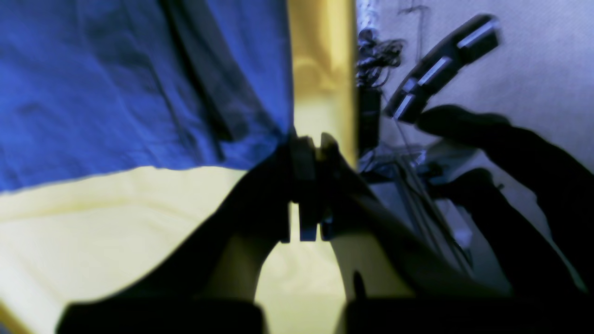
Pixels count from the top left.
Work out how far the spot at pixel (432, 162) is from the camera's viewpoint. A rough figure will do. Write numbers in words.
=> one hundred four centimetres
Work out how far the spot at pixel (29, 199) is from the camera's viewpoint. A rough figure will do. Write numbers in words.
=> twenty centimetres
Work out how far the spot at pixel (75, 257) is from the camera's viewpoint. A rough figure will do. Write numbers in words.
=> twenty-four centimetres
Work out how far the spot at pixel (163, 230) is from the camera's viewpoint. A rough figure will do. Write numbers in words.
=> twenty-two centimetres
